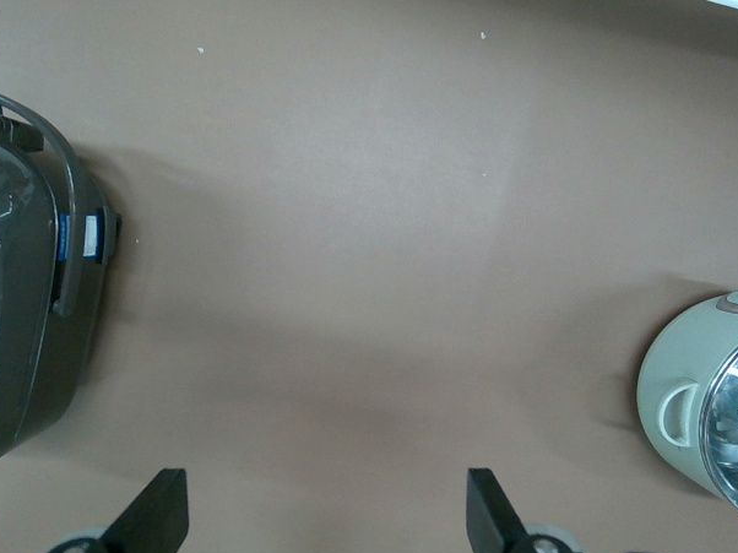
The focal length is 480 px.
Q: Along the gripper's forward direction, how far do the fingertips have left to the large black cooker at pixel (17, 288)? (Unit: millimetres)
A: 279
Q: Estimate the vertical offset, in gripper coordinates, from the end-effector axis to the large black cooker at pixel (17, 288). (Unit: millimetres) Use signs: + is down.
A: -48
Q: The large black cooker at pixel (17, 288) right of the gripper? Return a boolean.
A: False
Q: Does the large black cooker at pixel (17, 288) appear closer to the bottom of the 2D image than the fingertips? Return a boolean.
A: False
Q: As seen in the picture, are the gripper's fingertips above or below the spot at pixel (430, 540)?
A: Above
